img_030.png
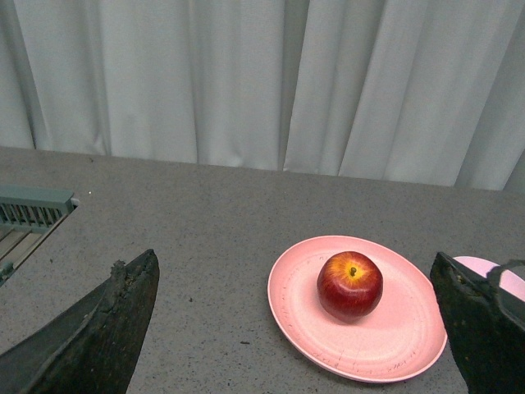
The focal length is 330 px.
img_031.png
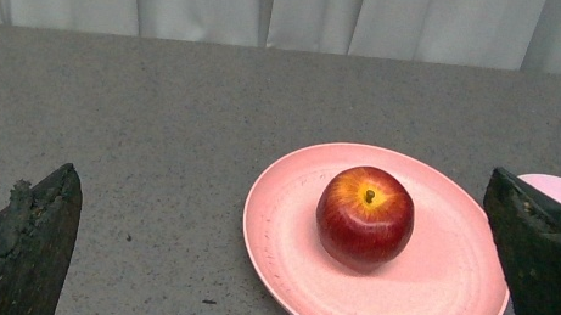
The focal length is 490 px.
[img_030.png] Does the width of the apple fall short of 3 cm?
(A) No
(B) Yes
(A) No
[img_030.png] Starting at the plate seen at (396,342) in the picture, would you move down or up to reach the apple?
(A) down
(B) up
(B) up
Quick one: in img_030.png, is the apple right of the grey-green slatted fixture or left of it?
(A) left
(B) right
(B) right
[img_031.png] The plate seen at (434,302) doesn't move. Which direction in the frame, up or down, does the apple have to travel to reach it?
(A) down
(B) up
(A) down
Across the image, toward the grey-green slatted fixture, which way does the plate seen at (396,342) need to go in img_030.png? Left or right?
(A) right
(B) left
(B) left
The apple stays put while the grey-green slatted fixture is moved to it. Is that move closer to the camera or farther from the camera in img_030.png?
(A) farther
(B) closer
(B) closer
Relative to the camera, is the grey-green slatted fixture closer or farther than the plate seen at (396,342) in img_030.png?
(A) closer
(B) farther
(B) farther
